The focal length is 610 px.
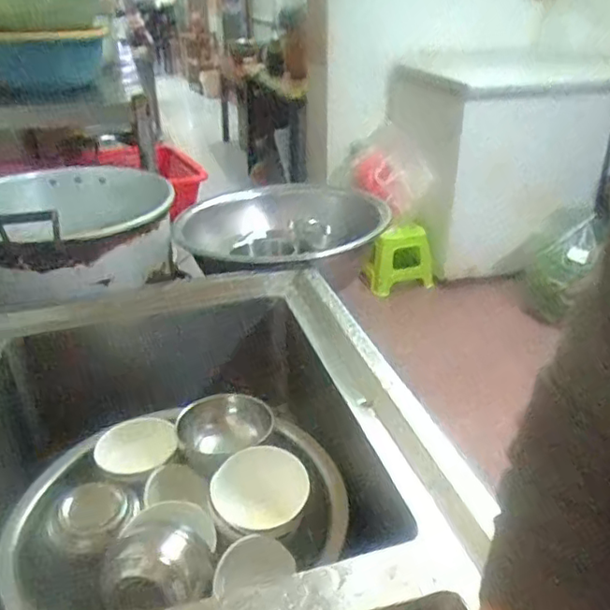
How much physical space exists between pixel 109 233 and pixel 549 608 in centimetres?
81.4

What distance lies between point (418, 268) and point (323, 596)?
7.556ft

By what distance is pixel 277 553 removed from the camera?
2.171 feet

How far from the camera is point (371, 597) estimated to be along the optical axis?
493mm

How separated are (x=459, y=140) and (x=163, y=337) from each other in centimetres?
197.5

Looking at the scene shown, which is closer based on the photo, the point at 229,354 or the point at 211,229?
the point at 229,354

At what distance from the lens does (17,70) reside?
155.2 centimetres

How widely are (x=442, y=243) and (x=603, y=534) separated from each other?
2.451 m

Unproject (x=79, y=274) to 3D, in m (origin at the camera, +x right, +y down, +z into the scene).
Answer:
(-0.370, -0.050, 1.002)

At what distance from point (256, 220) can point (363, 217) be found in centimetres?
23.2

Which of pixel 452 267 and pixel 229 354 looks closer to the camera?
pixel 229 354

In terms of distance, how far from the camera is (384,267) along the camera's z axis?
2.668m

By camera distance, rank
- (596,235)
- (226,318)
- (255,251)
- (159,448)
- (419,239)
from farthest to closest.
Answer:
1. (419,239)
2. (596,235)
3. (255,251)
4. (226,318)
5. (159,448)

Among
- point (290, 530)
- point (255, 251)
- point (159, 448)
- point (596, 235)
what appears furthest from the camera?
point (596, 235)

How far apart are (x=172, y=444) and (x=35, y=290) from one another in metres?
0.362

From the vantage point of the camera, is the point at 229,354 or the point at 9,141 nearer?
the point at 229,354

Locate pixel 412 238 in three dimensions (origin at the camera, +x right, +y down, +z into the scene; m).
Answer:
(0.468, -0.292, 2.676)

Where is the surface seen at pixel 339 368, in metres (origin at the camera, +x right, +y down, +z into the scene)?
(0.045, 0.083, 0.807)

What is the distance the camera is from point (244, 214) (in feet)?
4.342

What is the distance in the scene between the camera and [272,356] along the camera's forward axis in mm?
1057

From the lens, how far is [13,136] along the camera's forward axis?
48.98 inches

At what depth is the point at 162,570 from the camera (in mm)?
620

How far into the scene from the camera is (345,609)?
1.594 feet
